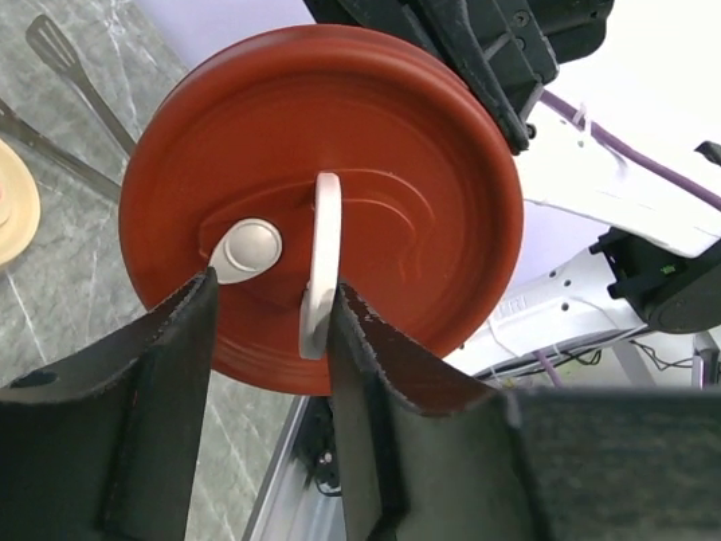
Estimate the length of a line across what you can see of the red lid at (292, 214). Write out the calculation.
Physical size ≈ 10.8 cm
Edge pixels: (126, 268), (507, 145)
Apparent size = √((507 − 126)² + (268 − 145)²) = 400 px
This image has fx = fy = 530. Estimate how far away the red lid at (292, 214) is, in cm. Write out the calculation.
Depth = focal length × physical size ÷ apparent size = 530 × 10.8 ÷ 400 = 14.3 cm
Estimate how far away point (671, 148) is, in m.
0.360
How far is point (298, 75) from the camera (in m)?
0.127
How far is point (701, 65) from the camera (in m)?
0.622
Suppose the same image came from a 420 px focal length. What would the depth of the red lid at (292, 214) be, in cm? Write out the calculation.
Depth = focal length × physical size ÷ apparent size = 420 × 10.8 ÷ 400 = 11.3 cm
